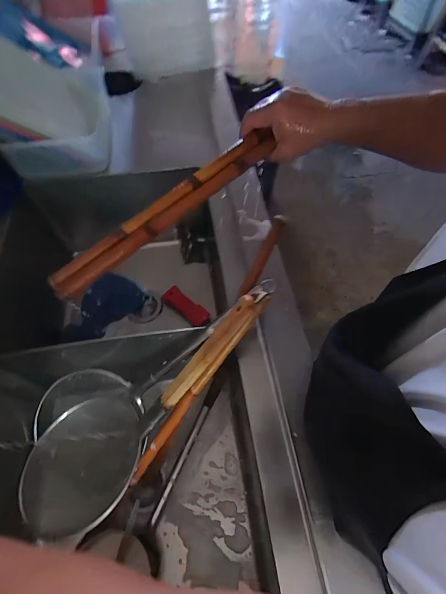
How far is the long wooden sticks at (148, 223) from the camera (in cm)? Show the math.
Endpoints: (55, 294), (272, 132)
Actual size ≈ 38.3 cm
Apparent size = √((272 − 55)² + (294 − 132)²) = 271 px
Focal length ≈ 290 px
Depth = focal length × actual size / apparent size = 290 × 38.3 / 271 = 41.0 cm
